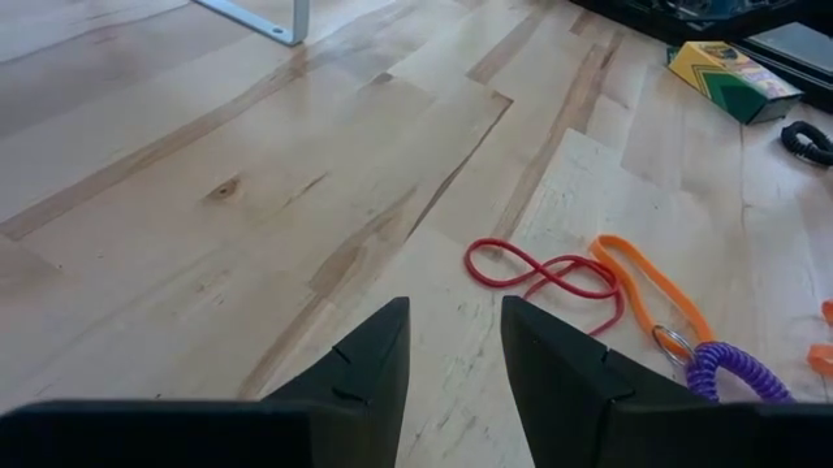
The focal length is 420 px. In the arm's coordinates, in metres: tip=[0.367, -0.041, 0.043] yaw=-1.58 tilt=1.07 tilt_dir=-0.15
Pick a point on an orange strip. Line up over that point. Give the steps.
Orange strip: pixel (608, 242)
Spot straight below the gripper: (407, 395)
Gap right in the picture ≈ 0.111 m
Gap up in the picture ≈ 0.094 m
Picture right, in the arm's axes = (cos(yaw), sin(yaw)) = (cos(-1.58), sin(-1.58)) = (-0.009, -1.000)
Picture up, in the arm's axes = (-sin(yaw), cos(yaw)) = (1.000, -0.009)
Move = gap right × picture right + gap up × picture up = 0.111 × (-0.009, -1.000) + 0.094 × (1.000, -0.009) = (0.093, -0.112) m
Goal = tip + move = (0.367, -0.041) + (0.093, -0.112) = (0.460, -0.153) m
Distance to move = √(0.093² + (-0.112)²) = 0.146 m
Lined up to begin with (within 0.02 m)? 0.146 ≥ 0.02, so no
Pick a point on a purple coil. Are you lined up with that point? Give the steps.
Purple coil: pixel (716, 355)
Spot straight below the gripper: (407, 395)
Gap right in the picture ≈ 0.137 m
Gap up in the picture ≈ 0.024 m
Picture right, in the arm's axes = (cos(yaw), sin(yaw)) = (cos(-1.58), sin(-1.58)) = (-0.009, -1.000)
Picture up, in the arm's axes = (-sin(yaw), cos(yaw)) = (1.000, -0.009)
Move = gap right × picture right + gap up × picture up = 0.137 × (-0.009, -1.000) + 0.024 × (1.000, -0.009) = (0.023, -0.137) m
Goal = tip + move = (0.367, -0.041) + (0.023, -0.137) = (0.390, -0.178) m
Distance to move = √(0.023² + (-0.137)²) = 0.139 m
Lined up (within 0.02 m)? 0.139 ≥ 0.02, so no
